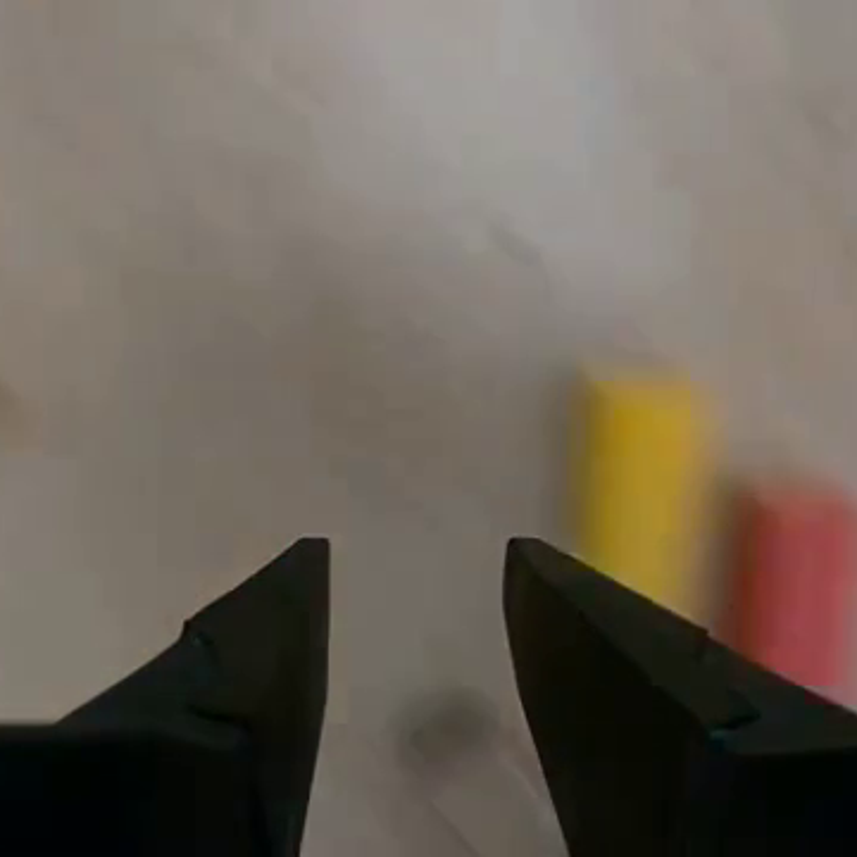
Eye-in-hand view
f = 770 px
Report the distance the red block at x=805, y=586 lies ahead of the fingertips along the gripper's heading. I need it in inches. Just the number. 2.3
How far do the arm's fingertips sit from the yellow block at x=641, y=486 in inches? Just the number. 3.3
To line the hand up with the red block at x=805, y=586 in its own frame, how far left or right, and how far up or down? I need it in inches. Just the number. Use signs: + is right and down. (3.8, 1.6)
